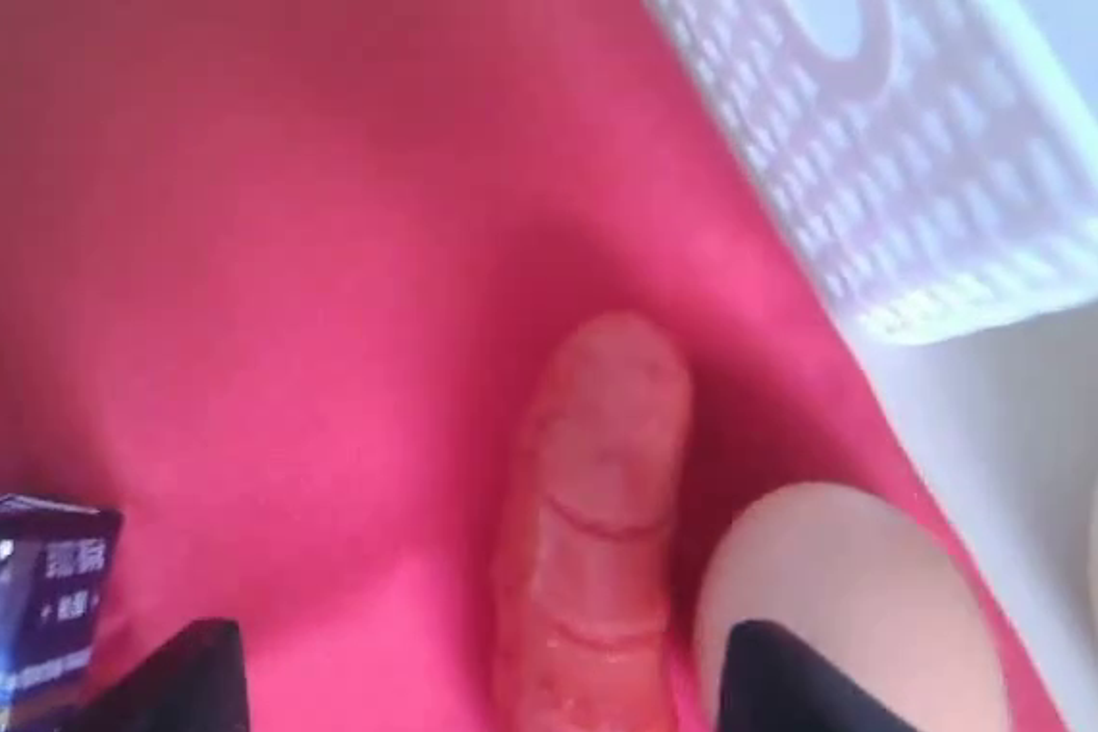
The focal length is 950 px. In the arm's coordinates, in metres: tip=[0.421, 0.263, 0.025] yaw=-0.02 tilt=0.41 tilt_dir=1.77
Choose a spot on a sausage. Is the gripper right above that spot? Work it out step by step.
Sausage: pixel (600, 617)
Where the gripper would land: (502, 654)
Gap right in the picture ~ 0.015 m
Gap up in the picture ~ 0.006 m
Picture right, in the arm's axes = (cos(yaw), sin(yaw)) = (cos(-0.02), sin(-0.02)) = (1.000, -0.020)
Picture up, in the arm's axes = (-sin(yaw), cos(yaw)) = (0.020, 1.000)
Move = gap right * picture right + gap up * picture up = 0.015 * (1.000, -0.020) + 0.006 * (0.020, 1.000) = (0.015, 0.006) m
Target = tip + move = (0.421, 0.263) + (0.015, 0.006) = (0.436, 0.269) m
Length of the move = sqrt(0.015**2 + 0.006**2) = 0.016 m
Lined up (within 0.02 m)? 0.016 < 0.02, so yes
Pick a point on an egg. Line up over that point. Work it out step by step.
Egg: pixel (852, 617)
Where the gripper would land: (502, 654)
Gap right in the picture ~ 0.048 m
Gap up in the picture ~ 0.010 m
Picture right, in the arm's axes = (cos(yaw), sin(yaw)) = (cos(-0.02), sin(-0.02)) = (1.000, -0.020)
Picture up, in the arm's axes = (-sin(yaw), cos(yaw)) = (0.020, 1.000)
Move = gap right * picture right + gap up * picture up = 0.048 * (1.000, -0.020) + 0.010 * (0.020, 1.000) = (0.048, 0.009) m
Target = tip + move = (0.421, 0.263) + (0.048, 0.009) = (0.469, 0.272) m
Length of the move = sqrt(0.048**2 + 0.009**2) = 0.049 m
Lined up before moving (within 0.02 m)? 0.049 >= 0.02, so no
